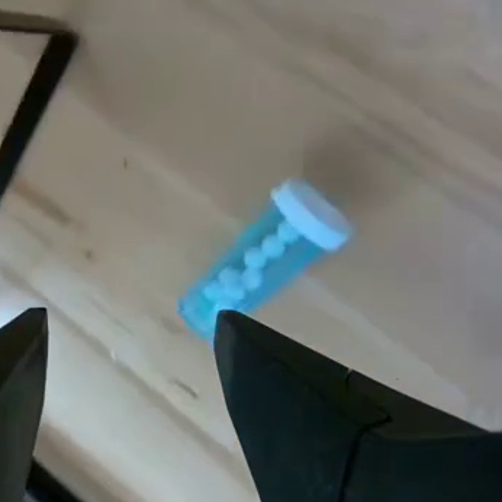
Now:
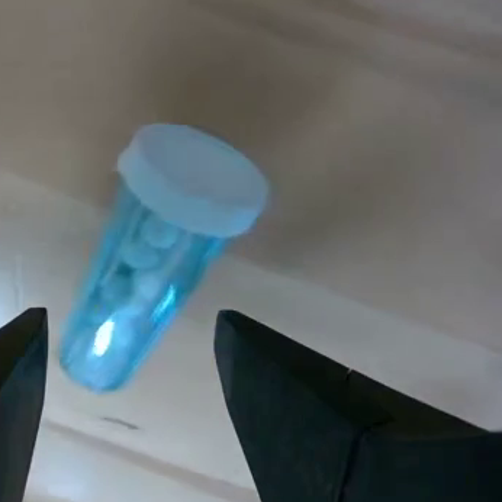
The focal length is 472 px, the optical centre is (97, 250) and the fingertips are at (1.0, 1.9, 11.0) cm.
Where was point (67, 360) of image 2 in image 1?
[184, 312]
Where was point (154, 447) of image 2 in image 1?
[202, 418]
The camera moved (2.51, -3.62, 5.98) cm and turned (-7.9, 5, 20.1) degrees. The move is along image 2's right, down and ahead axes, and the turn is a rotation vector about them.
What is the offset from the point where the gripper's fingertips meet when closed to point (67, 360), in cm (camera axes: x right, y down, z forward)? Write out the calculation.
Match in image 1: (184, 312)
Lens distortion: small
Without the rotation = (184, 312) rotated by (7.9, -5, -20.1) degrees = (147, 222)
Shift in y = 222 − 360 = -138 px
Pixels from centre = 222 − 250 = -28 px
Depth = (focal length × move down − pixels from centre × move ahead) ÷ shift = (472 × (-3.62) − (-28) × 5.98) ÷ (-138) = (-1708.64 − (-167.44)) ÷ (-138) = -1541.2 ÷ (-138) = 11.2 cm
Right of the camera = (x − centre x) × depth ÷ focal length = (67 − 97) × 11.2 ÷ 472 = -0.7 cm
Down from the camera = (y − centre y) × depth ÷ focal length = (360 − 250) × 11.2 ÷ 472 = 2.6 cm
Offset = (right, down, depth) − fingertips = (-0.7, 2.6, 11.2) − (1.0, 1.9, 11.0) = (-1.7, 0.7, 0.2) cm
If I closed now, would that point be between the fingertips? yes
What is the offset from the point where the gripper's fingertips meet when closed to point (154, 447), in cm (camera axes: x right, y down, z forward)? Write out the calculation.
Match in image 1: (202, 418)
Lens distortion: small
Without the rotation = (202, 418) rotated by (7.9, -5, -20.1) degrees = (195, 310)
Shift in y = 310 − 447 = -137 px
Pixels from centre = 310 − 250 = 60 px
Depth = (focal length × move down − pixels from centre × move ahead) ÷ shift = (472 × (-3.62) − 60 × 5.98) ÷ (-137) = (-1708.64 − 358.8) ÷ (-137) = -2067.44 ÷ (-137) = 15.1 cm
Right of the camera = (x − centre x) × depth ÷ focal length = (154 − 97) × 15.1 ÷ 472 = 1.8 cm
Down from the camera = (y − centre y) × depth ÷ focal length = (447 − 250) × 15.1 ÷ 472 = 6.3 cm
Offset = (right, down, depth) − fingertips = (1.8, 6.3, 15.1) − (1.0, 1.9, 11.0) = (0.8, 4.4, 4.1) cm
If I closed now, would that point be between the fingertips? no
